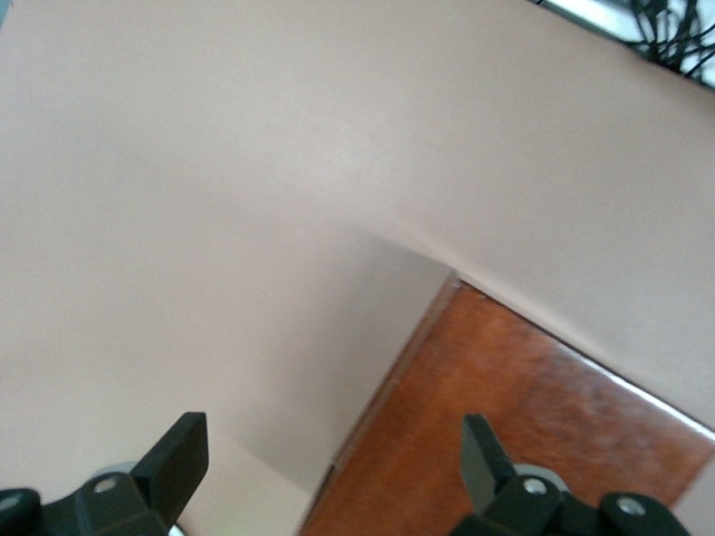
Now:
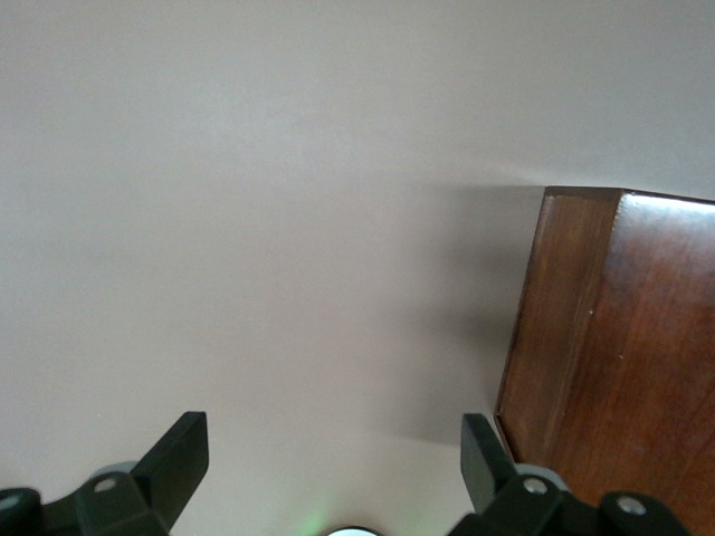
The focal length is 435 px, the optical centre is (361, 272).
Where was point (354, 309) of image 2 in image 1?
[246, 309]
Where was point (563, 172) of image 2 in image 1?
[473, 262]
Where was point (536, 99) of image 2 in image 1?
[472, 188]
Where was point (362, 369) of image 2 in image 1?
[231, 367]
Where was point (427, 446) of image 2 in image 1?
[260, 466]
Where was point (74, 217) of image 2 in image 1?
[49, 129]
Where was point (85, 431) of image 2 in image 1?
out of view
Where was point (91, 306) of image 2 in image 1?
[28, 211]
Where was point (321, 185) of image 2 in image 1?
[260, 187]
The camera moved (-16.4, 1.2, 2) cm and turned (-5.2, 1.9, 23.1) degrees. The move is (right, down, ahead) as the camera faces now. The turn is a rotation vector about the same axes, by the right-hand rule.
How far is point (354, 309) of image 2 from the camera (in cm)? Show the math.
In image 1: (246, 309)
Lens distortion: small
Without the rotation = (246, 309) rotated by (5.2, -1.9, -23.1) degrees = (248, 316)
Shift in x = 248 - 354 = -106 px
Pixels from centre = 248 - 361 = -113 px
Depth = (focal length * move right - pixels from centre * move ahead) / shift = (435 * (-16.4) - (-113) * 2) / (-106) = (-7134 - (-226)) / (-106) = -6908 / (-106) = 65.2 cm
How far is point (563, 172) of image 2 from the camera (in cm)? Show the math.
In image 1: (473, 262)
Lens distortion: small
Without the rotation = (473, 262) rotated by (5.2, -1.9, -23.1) degrees = (438, 183)
Shift in x = 438 - 563 = -125 px
Pixels from centre = 438 - 361 = 77 px
Depth = (focal length * move right - pixels from centre * move ahead) / shift = (435 * (-16.4) - 77 * 2) / (-125) = (-7134 - 154) / (-125) = -7288 / (-125) = 58.3 cm
